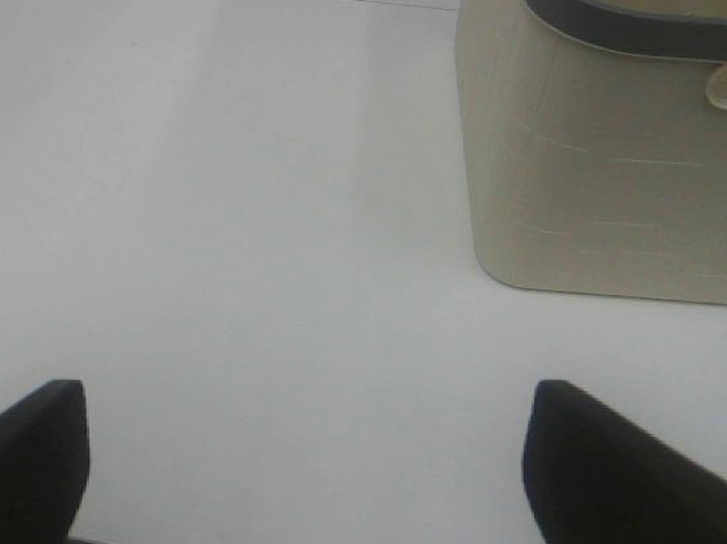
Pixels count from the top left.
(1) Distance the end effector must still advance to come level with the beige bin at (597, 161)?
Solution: 23.5 cm
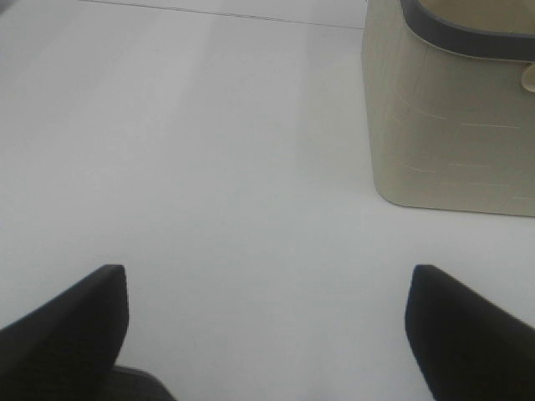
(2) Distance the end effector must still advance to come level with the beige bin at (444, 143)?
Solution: 24.6 cm
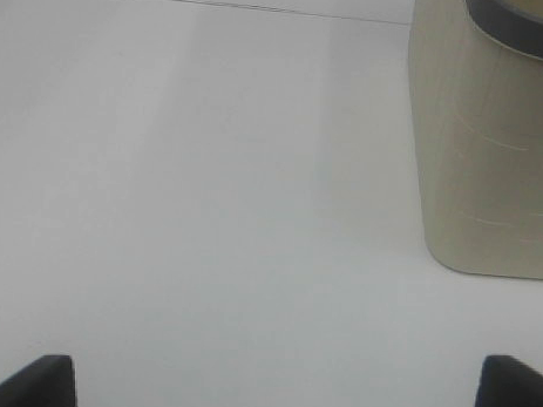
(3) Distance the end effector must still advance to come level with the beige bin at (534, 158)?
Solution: 23.5 cm
